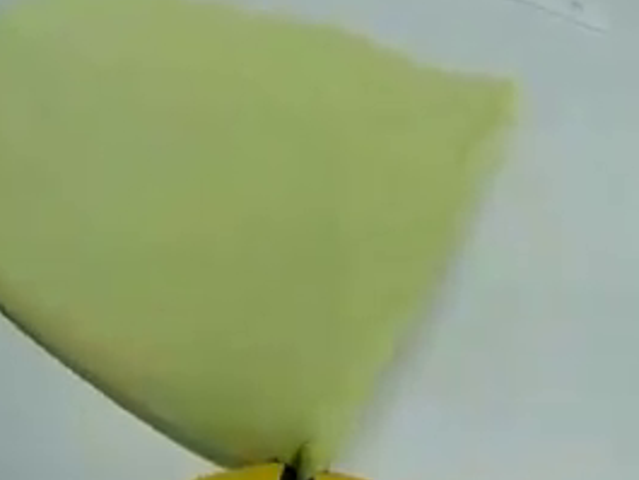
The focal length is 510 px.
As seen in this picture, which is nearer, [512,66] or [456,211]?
[456,211]

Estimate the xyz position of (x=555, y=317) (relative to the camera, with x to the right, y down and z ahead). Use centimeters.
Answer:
(8.1, 2.6, 16.0)

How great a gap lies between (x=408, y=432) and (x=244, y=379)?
0.049m

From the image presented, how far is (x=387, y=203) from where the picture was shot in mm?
188

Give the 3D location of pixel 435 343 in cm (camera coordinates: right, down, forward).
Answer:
(3.6, 3.2, 15.1)

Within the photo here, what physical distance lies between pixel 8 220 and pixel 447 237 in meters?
0.169

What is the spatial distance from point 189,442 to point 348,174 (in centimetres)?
11.6

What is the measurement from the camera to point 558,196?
19.8 cm

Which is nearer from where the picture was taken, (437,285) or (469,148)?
(437,285)

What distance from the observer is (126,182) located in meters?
0.190

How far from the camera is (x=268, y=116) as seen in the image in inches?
8.70

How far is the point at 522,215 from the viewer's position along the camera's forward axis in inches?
7.49

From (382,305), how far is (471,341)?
3.1 cm

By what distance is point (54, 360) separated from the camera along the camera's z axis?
0.142 metres

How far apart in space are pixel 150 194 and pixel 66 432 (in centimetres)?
9.5

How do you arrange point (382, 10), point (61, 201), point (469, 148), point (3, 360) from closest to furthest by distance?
1. point (3, 360)
2. point (61, 201)
3. point (469, 148)
4. point (382, 10)

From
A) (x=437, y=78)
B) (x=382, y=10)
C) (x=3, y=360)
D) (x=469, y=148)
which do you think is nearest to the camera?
(x=3, y=360)

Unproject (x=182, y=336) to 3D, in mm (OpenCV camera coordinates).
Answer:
(-41, 29, 148)

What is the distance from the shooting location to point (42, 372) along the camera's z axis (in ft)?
0.456

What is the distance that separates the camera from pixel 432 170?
203 millimetres

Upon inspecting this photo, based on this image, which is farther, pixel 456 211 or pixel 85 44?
pixel 85 44

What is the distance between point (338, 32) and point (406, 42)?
40 mm

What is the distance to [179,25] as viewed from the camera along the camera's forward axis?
287 mm
